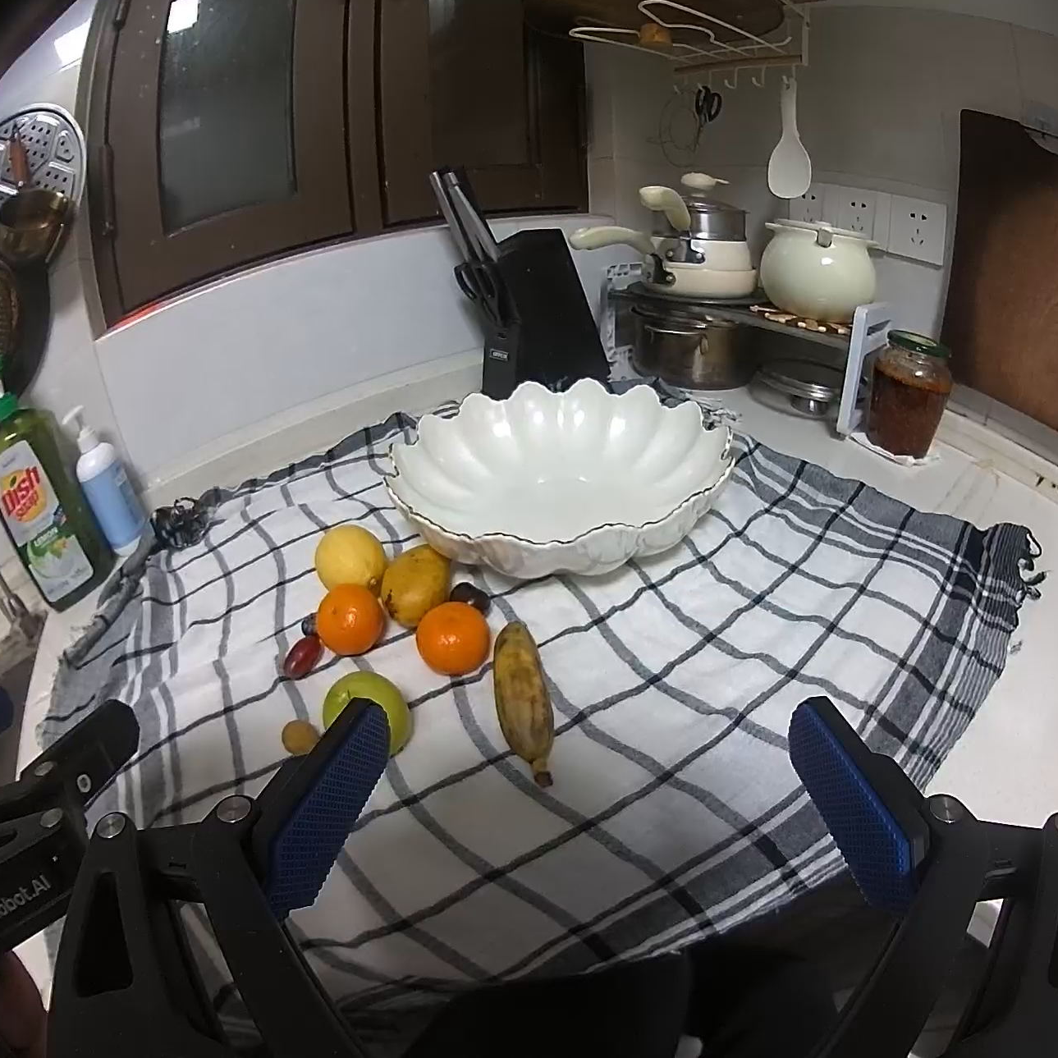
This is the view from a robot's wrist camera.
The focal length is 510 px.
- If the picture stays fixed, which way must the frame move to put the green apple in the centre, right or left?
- left
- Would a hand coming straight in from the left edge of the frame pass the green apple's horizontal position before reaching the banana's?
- yes
